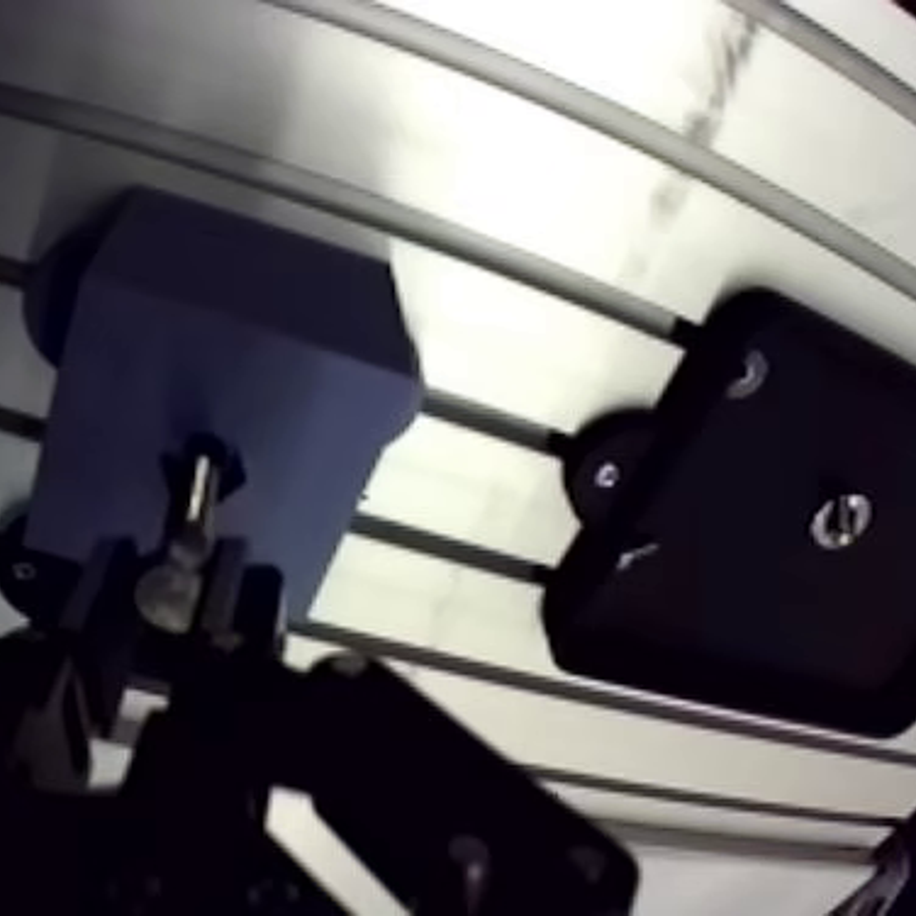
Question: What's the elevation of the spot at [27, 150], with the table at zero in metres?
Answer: The spot at [27, 150] is 0.000 m above the table.

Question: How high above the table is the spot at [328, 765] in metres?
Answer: The spot at [328, 765] is 0.165 m above the table.

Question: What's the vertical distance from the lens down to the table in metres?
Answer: The lens's height over the table is 0.248 m.

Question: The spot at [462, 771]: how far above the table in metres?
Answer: Relative to the table, the height of the spot at [462, 771] is 0.177 m.

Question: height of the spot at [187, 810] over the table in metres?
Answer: The spot at [187, 810] is 0.189 m above the table.

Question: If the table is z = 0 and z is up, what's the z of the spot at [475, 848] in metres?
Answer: The spot at [475, 848] is 0.190 m above the table.

